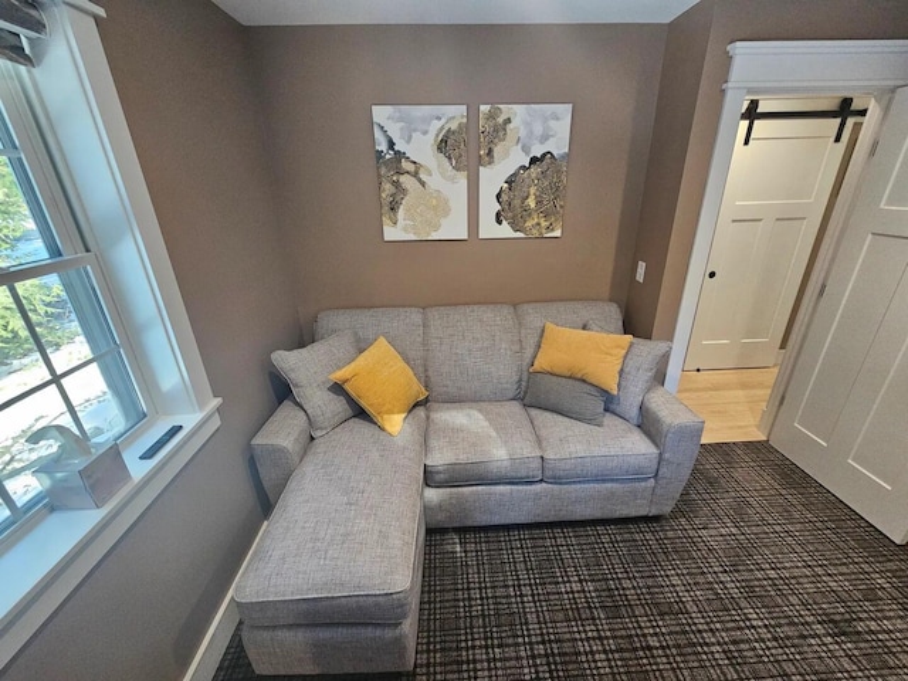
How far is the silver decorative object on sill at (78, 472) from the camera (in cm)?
96.2
